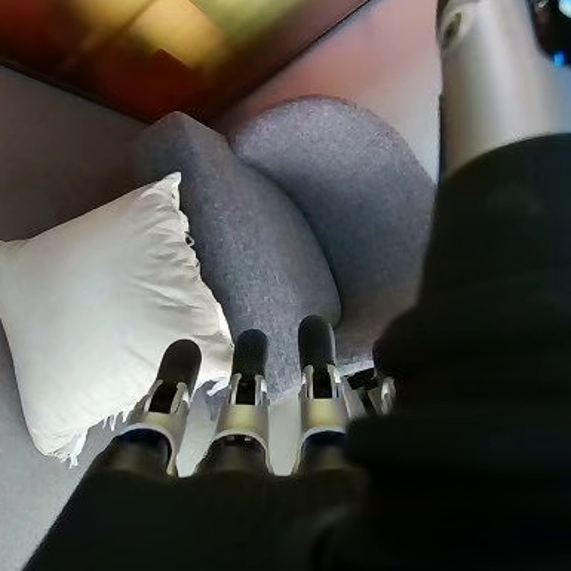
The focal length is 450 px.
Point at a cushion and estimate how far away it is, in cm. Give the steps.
Position in the image: (101, 300)
Opposite edges: (11, 355), (210, 292)
Apparent size = √((210 − 11)² + (355 − 292)²) = 209 px
Physical size ≈ 34.0 cm
Distance from the camera = focal length × physical size / apparent size = 450 × 34.0 / 209 = 73.2 cm
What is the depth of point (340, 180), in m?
1.298
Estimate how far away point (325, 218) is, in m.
1.349
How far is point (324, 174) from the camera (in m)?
1.282
